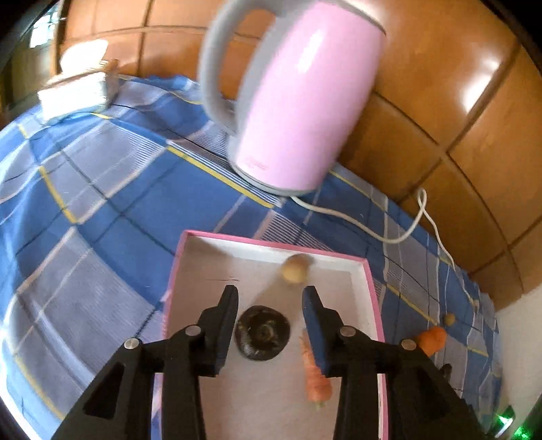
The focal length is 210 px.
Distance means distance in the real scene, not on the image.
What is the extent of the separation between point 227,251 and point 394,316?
0.225m

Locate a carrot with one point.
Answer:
[317,373]

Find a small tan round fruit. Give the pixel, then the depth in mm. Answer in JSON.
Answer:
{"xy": [295, 268], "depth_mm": 187}

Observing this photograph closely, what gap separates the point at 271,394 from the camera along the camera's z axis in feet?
0.407

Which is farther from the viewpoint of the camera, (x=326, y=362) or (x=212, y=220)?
(x=212, y=220)

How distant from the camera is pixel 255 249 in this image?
183 mm

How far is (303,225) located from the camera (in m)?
0.245

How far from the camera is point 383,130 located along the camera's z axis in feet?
1.067

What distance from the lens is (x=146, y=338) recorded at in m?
0.123

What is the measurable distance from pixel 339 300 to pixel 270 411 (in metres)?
0.131

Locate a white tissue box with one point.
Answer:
(75,91)

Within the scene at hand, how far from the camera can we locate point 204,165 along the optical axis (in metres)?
0.248

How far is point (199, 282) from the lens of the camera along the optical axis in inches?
6.46

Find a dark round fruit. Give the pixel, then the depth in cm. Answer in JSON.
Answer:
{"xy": [263, 332], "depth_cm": 13.6}

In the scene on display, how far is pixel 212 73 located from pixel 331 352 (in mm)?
221

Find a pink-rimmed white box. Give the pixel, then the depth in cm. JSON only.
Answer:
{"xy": [271, 246], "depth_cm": 18.3}

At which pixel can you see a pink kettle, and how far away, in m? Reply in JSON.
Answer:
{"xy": [305, 101], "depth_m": 0.176}

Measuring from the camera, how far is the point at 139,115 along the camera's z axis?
28.0 centimetres

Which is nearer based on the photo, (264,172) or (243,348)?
(243,348)

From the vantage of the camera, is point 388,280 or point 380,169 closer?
point 388,280

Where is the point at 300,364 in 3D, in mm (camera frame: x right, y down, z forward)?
(26, 123, 147)

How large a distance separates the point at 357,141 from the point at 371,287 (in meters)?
0.285

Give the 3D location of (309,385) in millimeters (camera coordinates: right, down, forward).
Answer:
(33, 138, 133)
